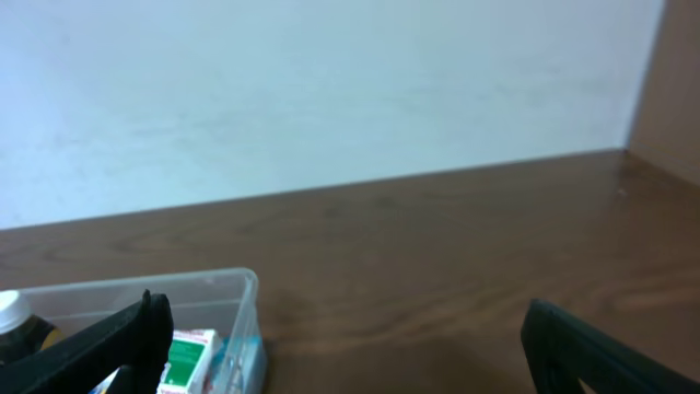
Is the white cap @ x=20, y=313 at a distance of less than 60 cm from the tips of the gripper fingers? True or false?
=> true
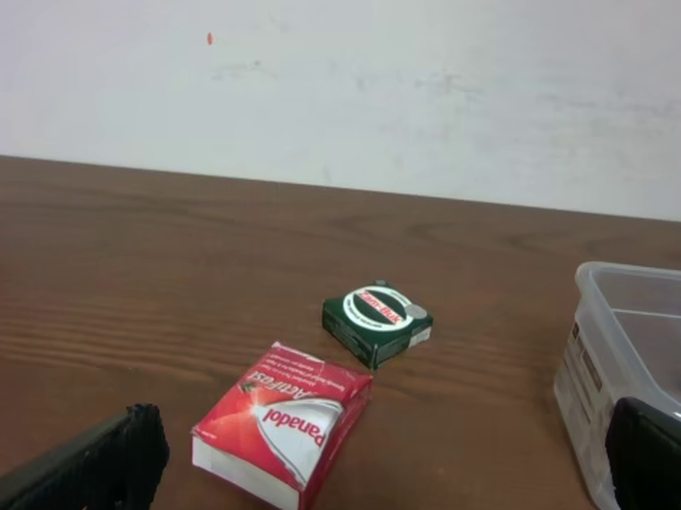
Is the dark green Zam-Buk ointment box @ x=377, y=322 at a distance of less than 10 cm from the tips of the gripper fingers? True or false?
=> false
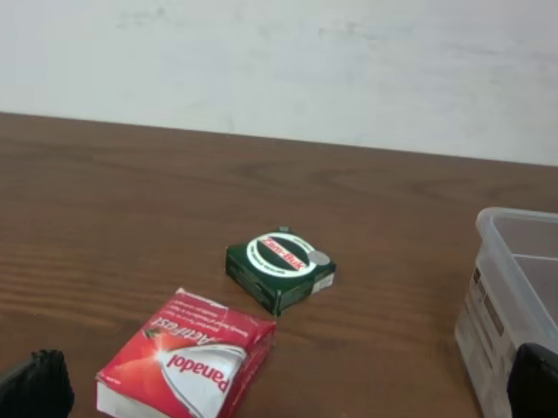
Is the dark green Zam-Buk ointment box @ x=280, y=268 at a distance of less than 44 cm from the tips of the gripper fingers? True or false?
=> true
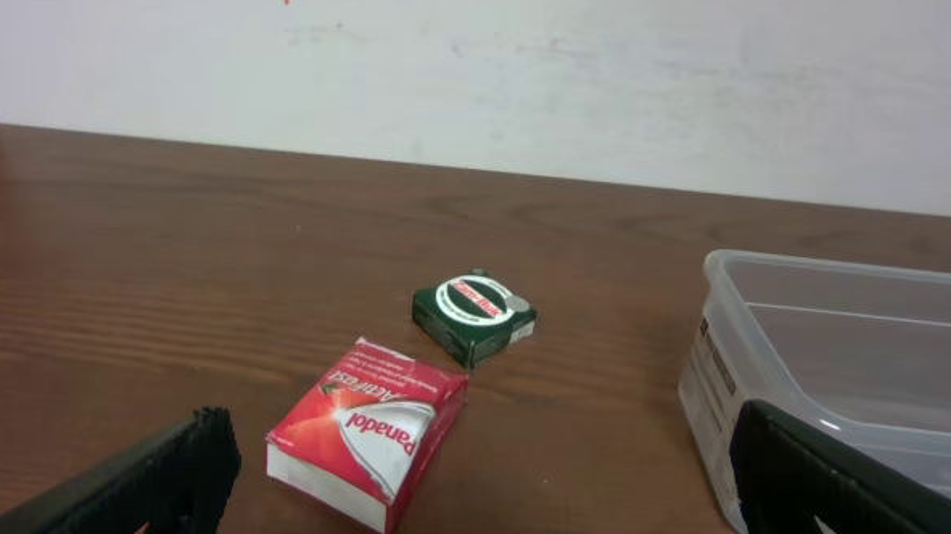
Is the dark green Zam-Buk ointment box @ x=470, y=314 at a distance of less than 60 cm from the tips of the gripper fingers? True or false?
=> true
